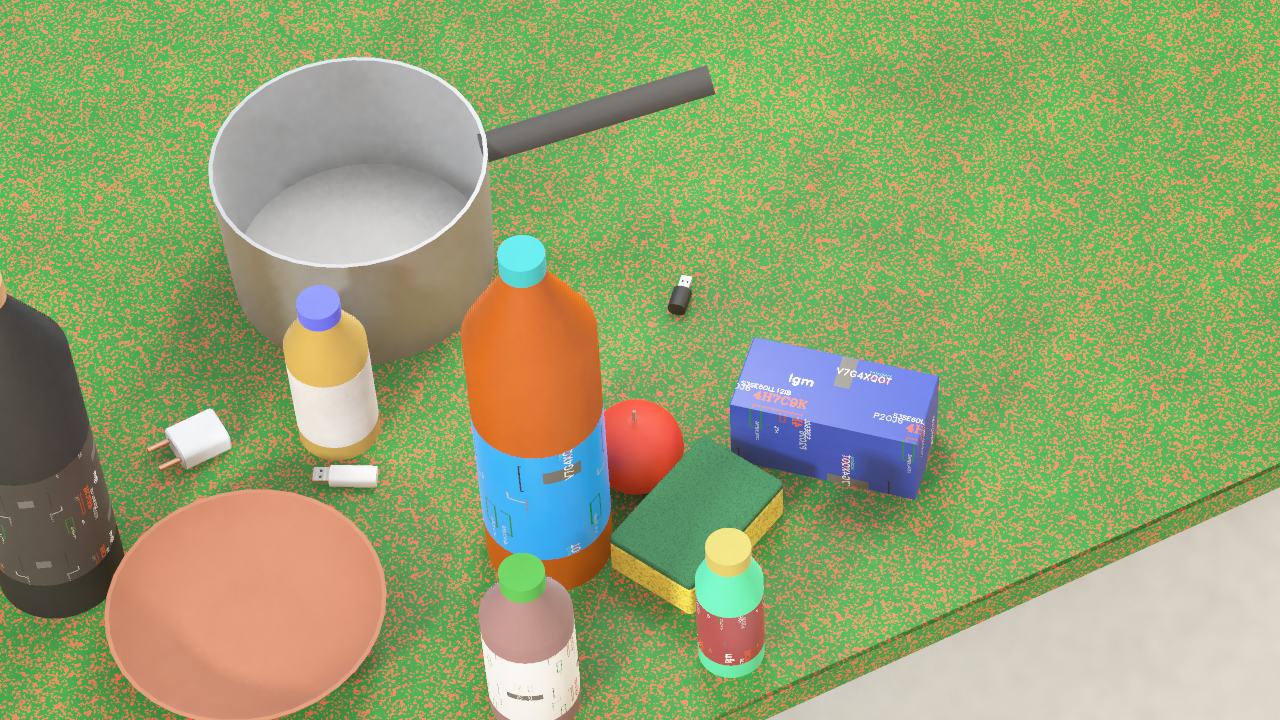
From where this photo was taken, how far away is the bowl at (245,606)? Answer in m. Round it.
2.4
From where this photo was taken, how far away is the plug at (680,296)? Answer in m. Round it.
2.5
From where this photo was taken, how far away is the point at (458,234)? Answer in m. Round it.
2.5
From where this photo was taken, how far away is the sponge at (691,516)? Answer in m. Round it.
2.4
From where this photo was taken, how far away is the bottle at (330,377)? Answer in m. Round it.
2.4
